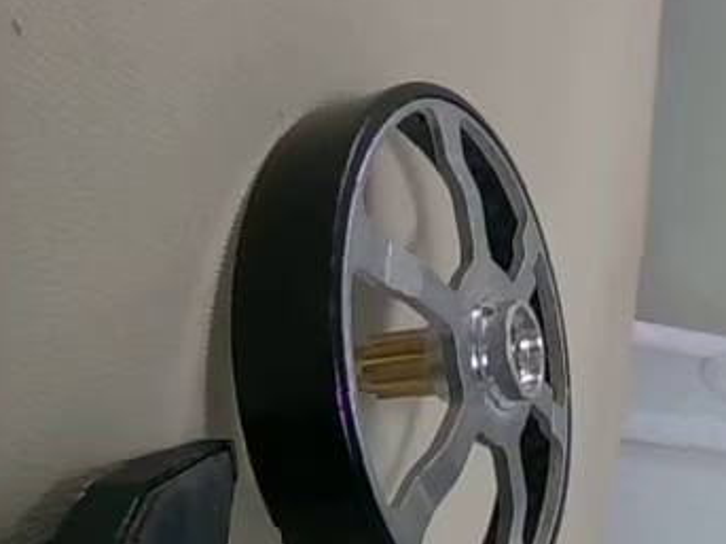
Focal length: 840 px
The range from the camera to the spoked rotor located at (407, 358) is 13.0cm.
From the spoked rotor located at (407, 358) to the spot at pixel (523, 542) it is 4.7cm.
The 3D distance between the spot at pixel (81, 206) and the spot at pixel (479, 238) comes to 7.8cm.
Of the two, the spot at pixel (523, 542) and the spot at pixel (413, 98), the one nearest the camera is the spot at pixel (413, 98).
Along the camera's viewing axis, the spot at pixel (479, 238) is 14.9cm out.
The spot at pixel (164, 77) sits 10.0cm from the camera.
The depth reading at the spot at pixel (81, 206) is 9.0cm.
